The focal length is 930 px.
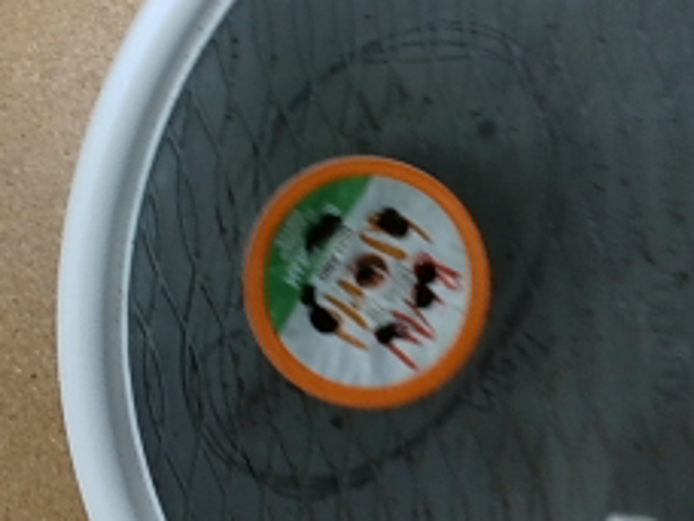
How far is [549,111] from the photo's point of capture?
229 millimetres

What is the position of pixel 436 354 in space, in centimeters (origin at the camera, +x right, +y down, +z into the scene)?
(1.8, 1.9, 19.4)

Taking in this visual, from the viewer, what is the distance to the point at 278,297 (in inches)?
7.52

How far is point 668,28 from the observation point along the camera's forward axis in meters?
0.225

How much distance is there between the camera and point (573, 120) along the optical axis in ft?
0.750

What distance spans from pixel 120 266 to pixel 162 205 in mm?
19

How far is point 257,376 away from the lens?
240 mm

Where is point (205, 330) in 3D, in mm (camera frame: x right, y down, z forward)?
(-36, 18, 239)

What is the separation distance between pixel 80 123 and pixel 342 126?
213 millimetres

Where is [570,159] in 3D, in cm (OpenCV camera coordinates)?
(5.5, -2.5, 23.0)

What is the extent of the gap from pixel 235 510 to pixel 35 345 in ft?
0.700

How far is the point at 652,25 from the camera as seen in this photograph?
225mm

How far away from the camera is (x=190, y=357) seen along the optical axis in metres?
0.239

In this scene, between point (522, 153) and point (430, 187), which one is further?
point (522, 153)

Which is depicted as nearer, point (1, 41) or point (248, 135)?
point (248, 135)

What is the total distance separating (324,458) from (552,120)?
4.07 inches

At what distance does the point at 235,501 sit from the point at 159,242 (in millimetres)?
70

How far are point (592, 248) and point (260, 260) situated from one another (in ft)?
0.296

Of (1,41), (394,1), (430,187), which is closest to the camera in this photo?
(430,187)

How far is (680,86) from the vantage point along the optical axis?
227 mm

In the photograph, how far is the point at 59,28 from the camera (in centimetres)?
39.9

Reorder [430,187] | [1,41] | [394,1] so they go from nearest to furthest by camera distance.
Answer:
[430,187]
[394,1]
[1,41]
